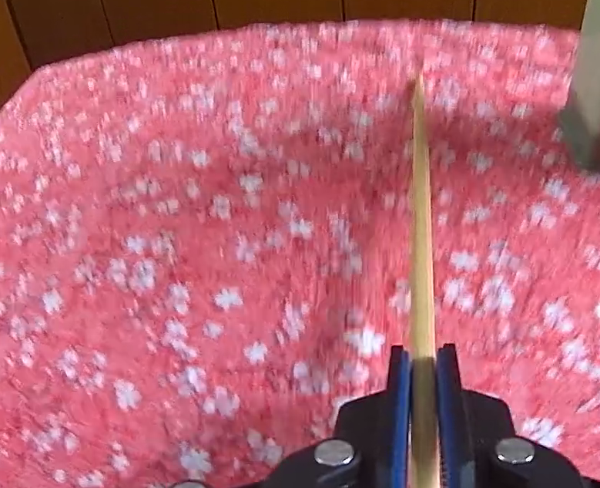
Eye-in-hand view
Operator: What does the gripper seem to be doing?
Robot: holding a thin wooden stick over a cloth
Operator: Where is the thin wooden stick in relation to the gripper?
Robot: The stick is held between the gripper's two fingers.
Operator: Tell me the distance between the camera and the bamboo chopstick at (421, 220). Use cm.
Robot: 15.9
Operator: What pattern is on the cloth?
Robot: small white flowers
